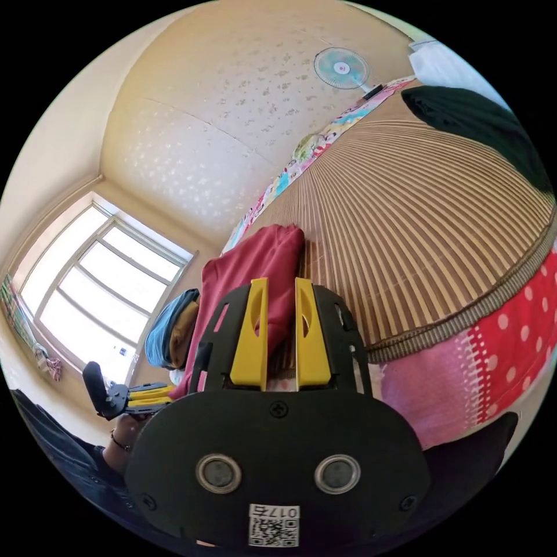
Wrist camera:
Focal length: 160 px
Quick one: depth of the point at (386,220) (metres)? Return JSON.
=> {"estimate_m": 0.21}
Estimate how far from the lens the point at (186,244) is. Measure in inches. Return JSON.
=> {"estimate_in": 104}
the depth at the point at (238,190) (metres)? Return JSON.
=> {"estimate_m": 2.11}
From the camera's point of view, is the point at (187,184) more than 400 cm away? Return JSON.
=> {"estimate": false}
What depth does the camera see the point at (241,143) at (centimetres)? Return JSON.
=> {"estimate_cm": 159}
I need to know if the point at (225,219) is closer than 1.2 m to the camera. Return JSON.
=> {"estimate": false}
